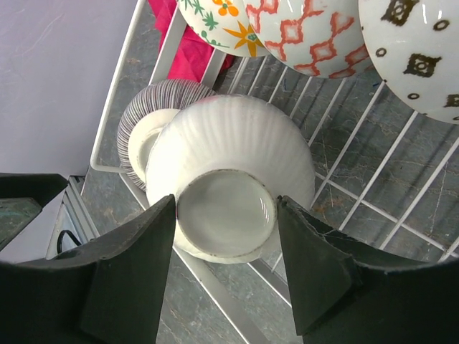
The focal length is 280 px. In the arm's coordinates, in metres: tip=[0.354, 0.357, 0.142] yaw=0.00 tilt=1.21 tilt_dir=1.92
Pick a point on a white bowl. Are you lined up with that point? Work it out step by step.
White bowl: at (230, 154)
Spot straight below the gripper: (225, 204)
Offset right in the image ~ 0.006 m
Offset up in the image ~ 0.026 m
Image right, in the arm's axes = (cos(yaw), sin(yaw)) = (cos(0.00), sin(0.00)) = (1.000, 0.000)
Image up, in the arm's axes = (-sin(yaw), cos(yaw)) = (0.000, 1.000)
Move = offset right * image right + offset up * image up = 0.006 * (1.000, 0.000) + 0.026 * (0.000, 1.000) = (0.006, 0.026) m
New position = tip + move = (0.354, 0.357) + (0.006, 0.026) = (0.360, 0.383) m
Distance to move = sqrt(0.006**2 + 0.026**2) = 0.027 m
Lined up (within 0.02 m)? 0.027 >= 0.02, so no
